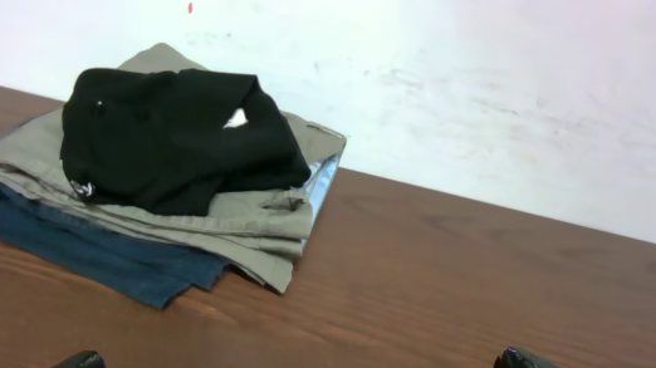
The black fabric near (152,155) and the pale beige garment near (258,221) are 10cm apart.
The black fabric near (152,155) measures 20cm across.
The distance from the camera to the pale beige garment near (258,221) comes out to 34cm.
